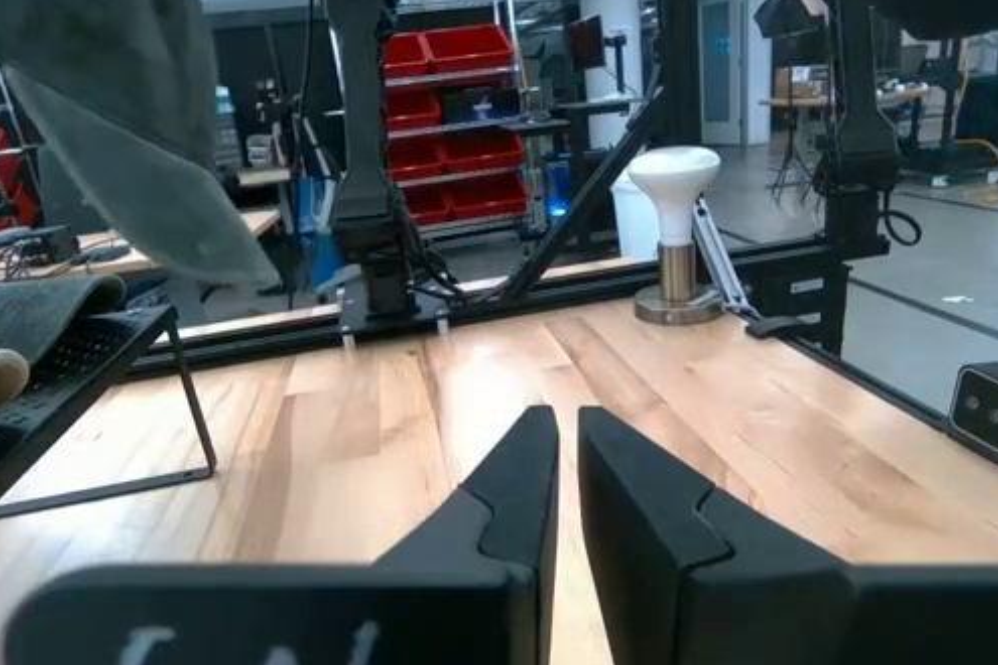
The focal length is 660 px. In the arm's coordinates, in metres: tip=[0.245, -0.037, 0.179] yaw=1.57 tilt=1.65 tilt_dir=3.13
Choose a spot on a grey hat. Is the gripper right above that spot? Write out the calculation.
Grey hat: pixel (11, 313)
Spot straight below the gripper: below the picture
Offset right in the picture: about -0.281 m
Offset up in the picture: about 0.235 m
Picture right, in the arm's axes = (cos(yaw), sin(yaw)) = (cos(1.57), sin(1.57)) = (0.001, 1.000)
Picture up, in the arm's axes = (-sin(yaw), cos(yaw)) = (-1.000, 0.001)
Move = offset right * picture right + offset up * picture up = -0.281 * (0.001, 1.000) + 0.235 * (-1.000, 0.001) = (-0.235, -0.281) m
New position = tip + move = (0.245, -0.037) + (-0.235, -0.281) = (0.010, -0.318) m
Distance to move = sqrt((-0.235)^2 + (-0.281)^2) = 0.366 m
Lined up (within 0.02 m)? 0.366 >= 0.02, so no
